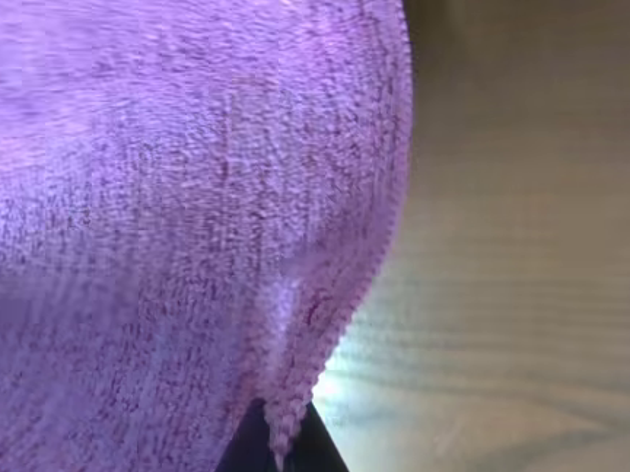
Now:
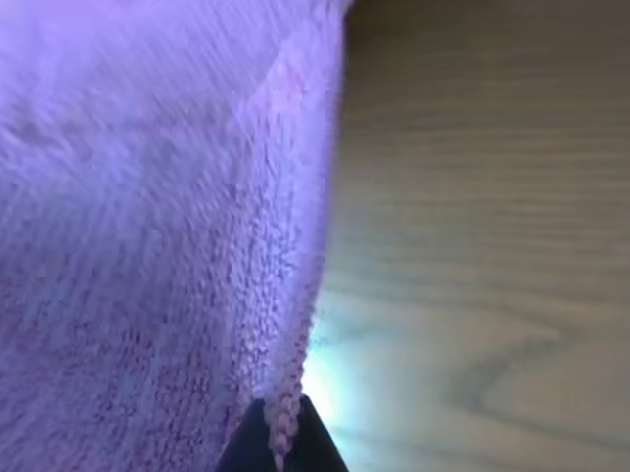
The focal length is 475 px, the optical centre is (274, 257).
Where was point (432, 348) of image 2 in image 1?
[454, 435]
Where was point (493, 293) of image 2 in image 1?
[528, 384]
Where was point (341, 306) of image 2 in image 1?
[353, 391]
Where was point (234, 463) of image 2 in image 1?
on the gripper
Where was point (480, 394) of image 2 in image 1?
out of view
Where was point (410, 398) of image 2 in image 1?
out of view
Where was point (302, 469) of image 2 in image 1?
on the gripper
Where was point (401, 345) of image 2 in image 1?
[420, 431]
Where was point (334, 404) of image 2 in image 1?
out of view
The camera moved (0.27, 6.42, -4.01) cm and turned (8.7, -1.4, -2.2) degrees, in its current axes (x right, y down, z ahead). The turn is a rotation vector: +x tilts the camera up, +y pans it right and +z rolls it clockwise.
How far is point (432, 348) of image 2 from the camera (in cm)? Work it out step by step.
Same point in image 1: (454, 435)
Lens distortion: small
Corrected for the turn = (454, 435) rotated by (-8.7, 1.4, 2.2) degrees = (472, 533)
Disparity in y = 533 - 348 = 185 px
Pixels from centre = 533 - 257 = 276 px
Depth = (focal length * move down - pixels from centre * move ahead) / disparity = (475 * 6.42 - 276 * (-4.01)) / 185 = (3049.5 - (-1106.76)) / 185 = 4156.26 / 185 = 22.5 cm
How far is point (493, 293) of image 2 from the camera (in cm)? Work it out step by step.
Same point in image 1: (528, 384)
Lens distortion: small
Corrected for the turn = (528, 384) rotated by (-8.7, 1.4, 2.2) degrees = (551, 479)
Disparity in y = 479 - 293 = 186 px
Pixels from centre = 479 - 257 = 222 px
Depth = (focal length * move down - pixels from centre * move ahead) / disparity = (475 * 6.42 - 222 * (-4.01)) / 186 = (3049.5 - (-890.22)) / 186 = 3939.72 / 186 = 21.2 cm
